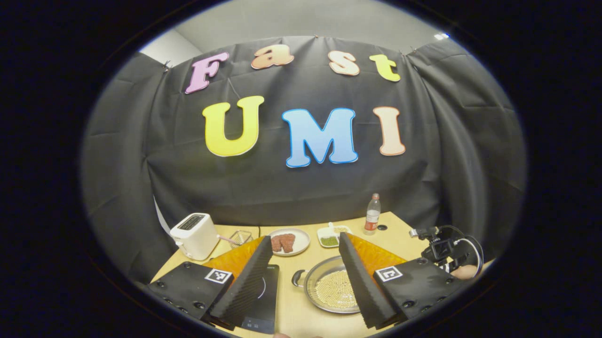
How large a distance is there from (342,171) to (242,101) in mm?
699

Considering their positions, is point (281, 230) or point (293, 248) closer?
point (293, 248)

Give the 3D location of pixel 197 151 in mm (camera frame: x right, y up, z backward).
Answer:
(-597, 132, -710)

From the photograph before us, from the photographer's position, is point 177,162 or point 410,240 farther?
point 177,162

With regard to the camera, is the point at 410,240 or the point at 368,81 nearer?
the point at 410,240

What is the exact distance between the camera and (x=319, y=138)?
765 millimetres

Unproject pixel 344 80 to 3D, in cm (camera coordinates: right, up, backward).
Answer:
(25.6, 60.9, -70.3)

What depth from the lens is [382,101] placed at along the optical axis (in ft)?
2.412

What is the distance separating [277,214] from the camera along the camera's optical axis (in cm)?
82.7

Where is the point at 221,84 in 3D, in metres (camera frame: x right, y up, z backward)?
(-0.479, 0.594, -0.663)

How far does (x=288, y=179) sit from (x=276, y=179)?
6.0 cm

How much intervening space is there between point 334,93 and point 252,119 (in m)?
0.480

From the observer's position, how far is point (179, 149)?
689mm

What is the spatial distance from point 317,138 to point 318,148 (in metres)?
0.057

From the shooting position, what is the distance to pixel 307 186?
803 mm

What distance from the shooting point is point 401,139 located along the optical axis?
775mm

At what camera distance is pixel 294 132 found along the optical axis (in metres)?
0.752

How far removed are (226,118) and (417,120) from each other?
122.8 centimetres

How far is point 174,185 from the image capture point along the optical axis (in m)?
0.721

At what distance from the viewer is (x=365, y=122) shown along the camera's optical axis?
0.760 m

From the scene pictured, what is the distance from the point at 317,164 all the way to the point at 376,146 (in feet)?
1.204
